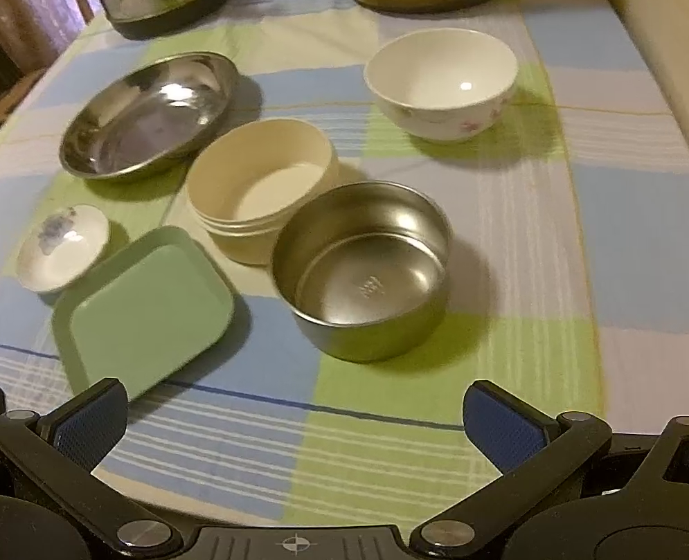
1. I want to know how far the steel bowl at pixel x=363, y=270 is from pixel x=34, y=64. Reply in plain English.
Looks like 2.418 m.
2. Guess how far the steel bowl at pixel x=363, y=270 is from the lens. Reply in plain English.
The camera is 0.355 m from the steel bowl at pixel x=363, y=270.
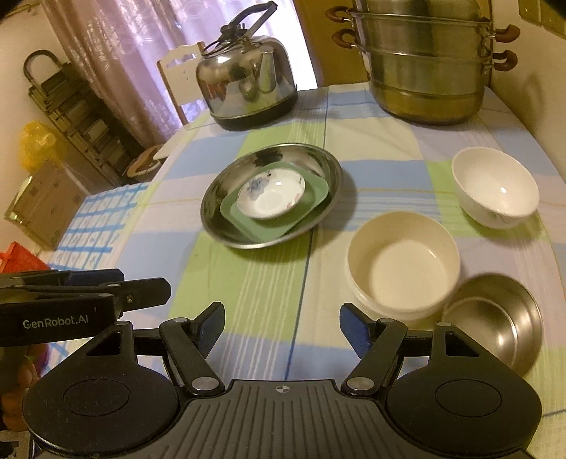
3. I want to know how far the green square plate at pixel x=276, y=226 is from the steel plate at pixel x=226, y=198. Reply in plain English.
Looks like 0.106 m.
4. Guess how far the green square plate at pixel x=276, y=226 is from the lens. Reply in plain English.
The camera is 0.359 m from the green square plate at pixel x=276, y=226.
